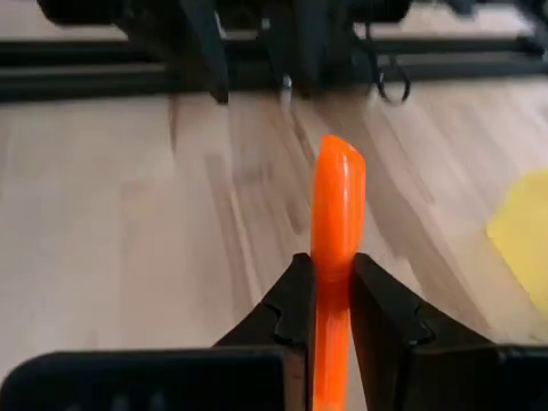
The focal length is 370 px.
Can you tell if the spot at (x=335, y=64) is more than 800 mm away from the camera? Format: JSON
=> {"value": false}
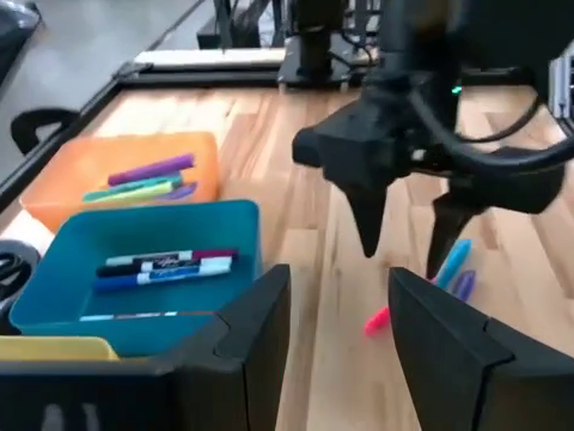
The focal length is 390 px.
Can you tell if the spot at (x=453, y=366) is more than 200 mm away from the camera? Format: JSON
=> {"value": false}
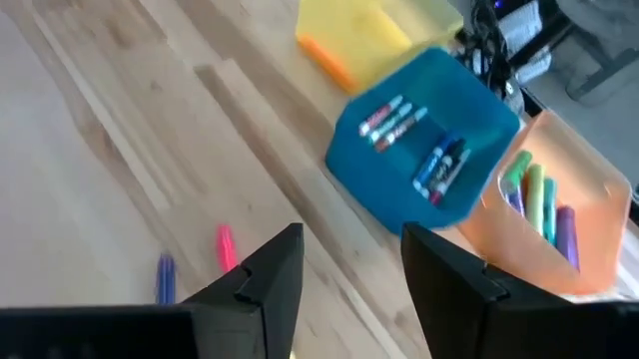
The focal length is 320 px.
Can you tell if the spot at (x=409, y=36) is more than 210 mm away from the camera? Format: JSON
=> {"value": true}
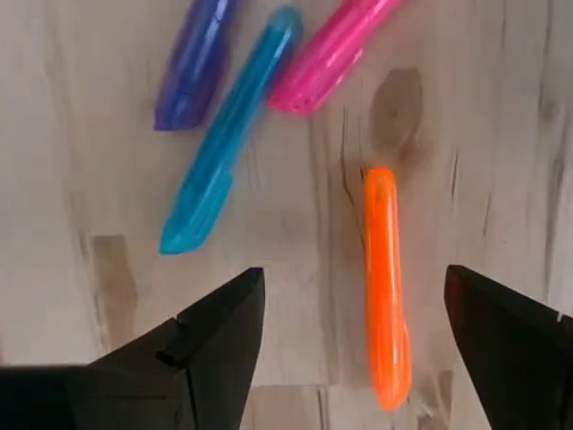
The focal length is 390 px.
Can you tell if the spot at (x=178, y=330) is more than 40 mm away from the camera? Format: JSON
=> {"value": true}
